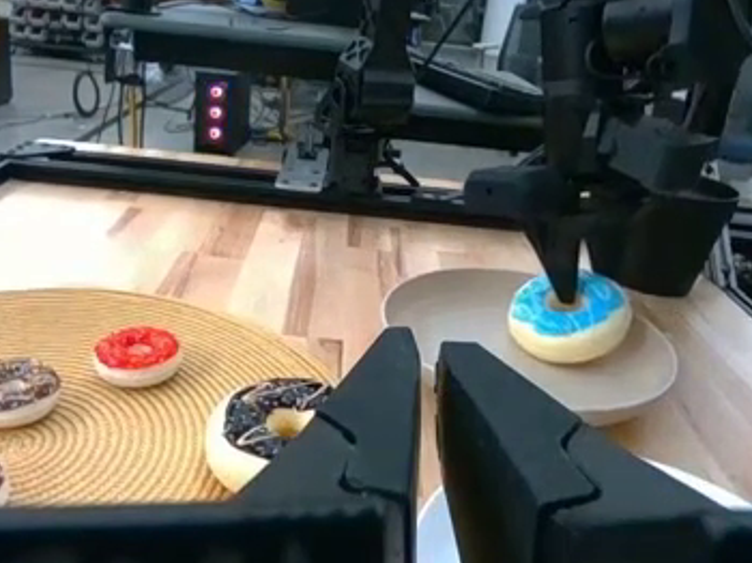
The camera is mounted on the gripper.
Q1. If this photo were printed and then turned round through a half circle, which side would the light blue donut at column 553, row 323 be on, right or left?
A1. Left.

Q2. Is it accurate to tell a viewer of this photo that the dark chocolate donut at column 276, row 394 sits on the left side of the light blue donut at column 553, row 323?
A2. Yes.

